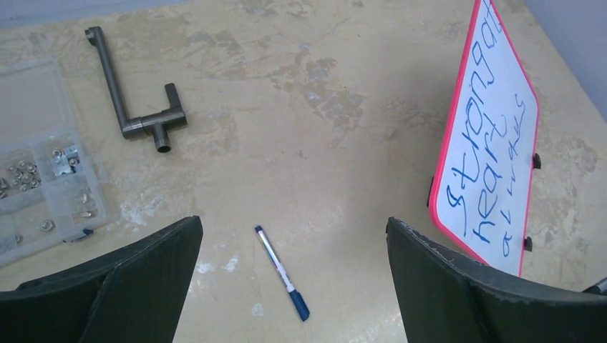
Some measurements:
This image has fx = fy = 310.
Q: farther from camera: the spot at pixel <145, 247> or the dark metal handle at <158, 122>?
A: For the spot at pixel <145, 247> versus the dark metal handle at <158, 122>, the deeper object is the dark metal handle at <158, 122>.
Q: The spot at pixel <491, 186> or the spot at pixel <592, 254>, which one's closer?
A: Of the two, the spot at pixel <592, 254> and the spot at pixel <491, 186>, the one nearest the camera is the spot at pixel <491, 186>.
Q: Does the spot at pixel <304, 152> fall at a range of less than 30 cm from the camera?
A: No
